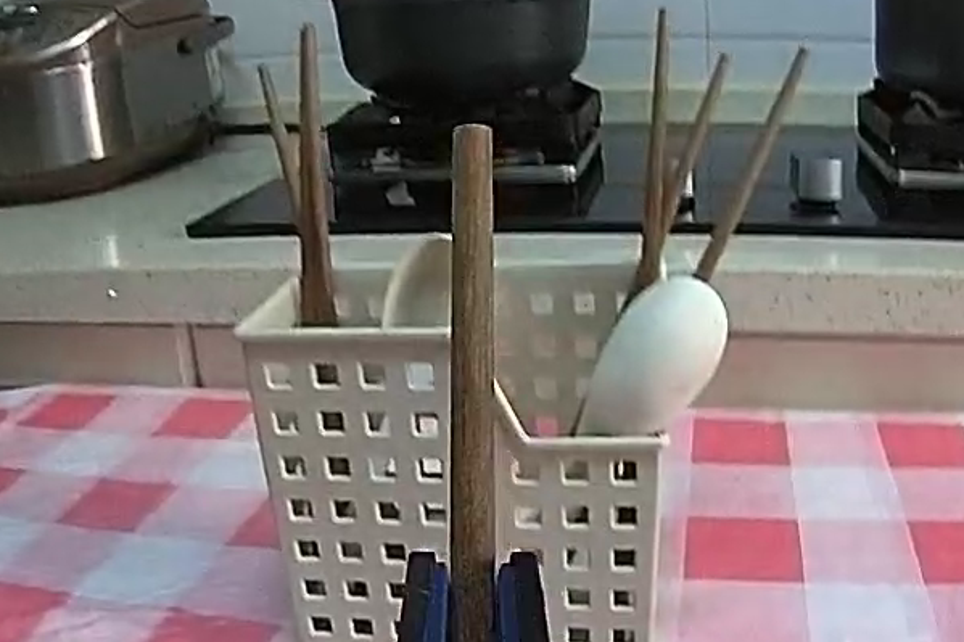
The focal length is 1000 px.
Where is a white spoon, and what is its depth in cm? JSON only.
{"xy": [670, 337], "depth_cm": 32.0}
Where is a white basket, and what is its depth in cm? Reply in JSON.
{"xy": [348, 403], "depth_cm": 34.3}
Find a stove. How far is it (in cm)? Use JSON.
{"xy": [903, 169], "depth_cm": 72.8}
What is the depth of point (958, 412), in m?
0.566
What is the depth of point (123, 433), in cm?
62.6
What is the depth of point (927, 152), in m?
0.720
